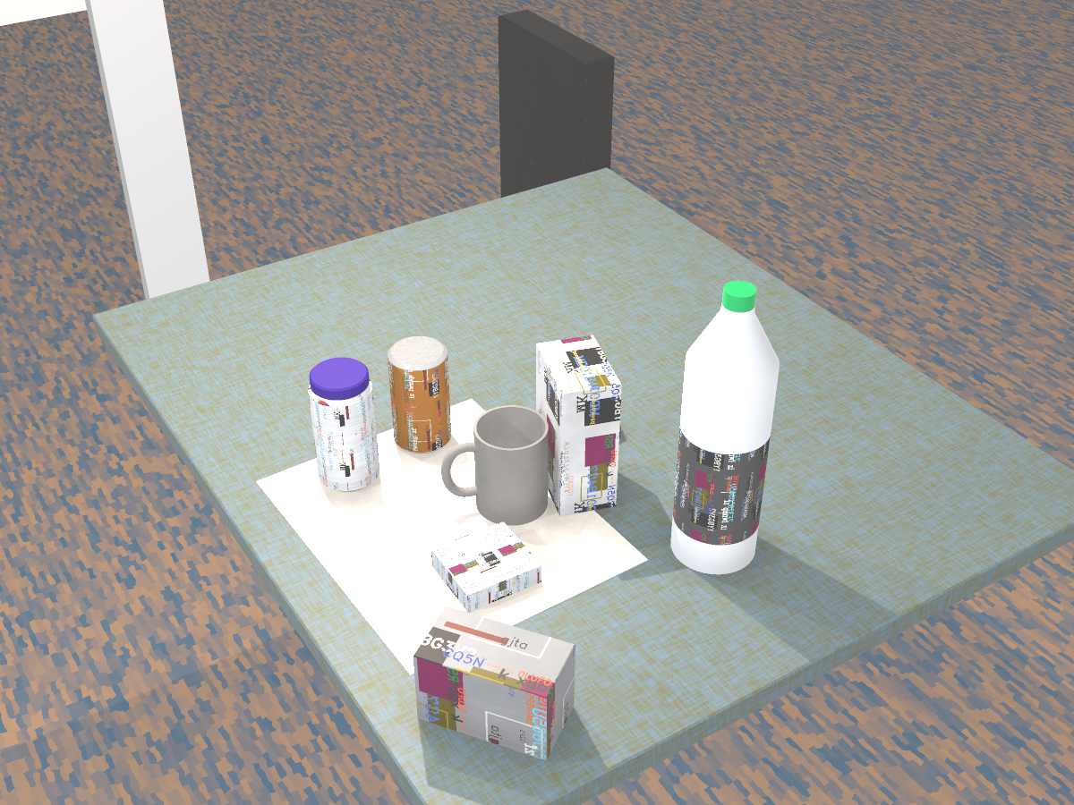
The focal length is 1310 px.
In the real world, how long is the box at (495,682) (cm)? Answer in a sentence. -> Measured along its longest side, the box at (495,682) is about 15 cm.
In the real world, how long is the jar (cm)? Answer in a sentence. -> Measured along its longest side, the jar is about 15 cm.
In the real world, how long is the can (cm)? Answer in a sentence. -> Measured along its longest side, the can is about 13 cm.
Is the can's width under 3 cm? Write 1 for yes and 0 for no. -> 0
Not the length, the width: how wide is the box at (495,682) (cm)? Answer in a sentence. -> The box at (495,682) measures 10 cm across.
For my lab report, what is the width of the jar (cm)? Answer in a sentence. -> The real width of the jar is roughly 7 cm.
